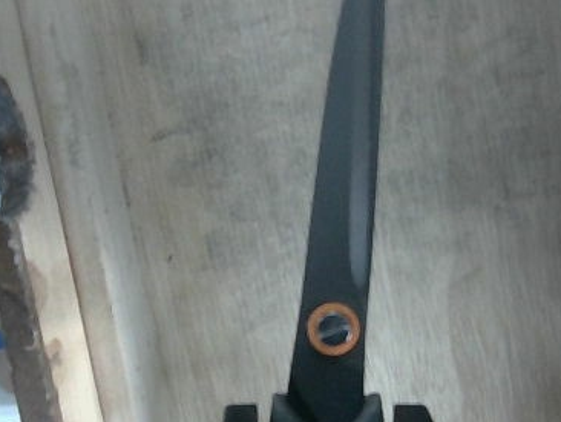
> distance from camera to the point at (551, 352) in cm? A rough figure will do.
about 25 centimetres
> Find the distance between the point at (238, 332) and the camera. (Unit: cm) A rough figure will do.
about 25 centimetres
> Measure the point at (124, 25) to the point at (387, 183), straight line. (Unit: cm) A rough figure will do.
about 11 centimetres
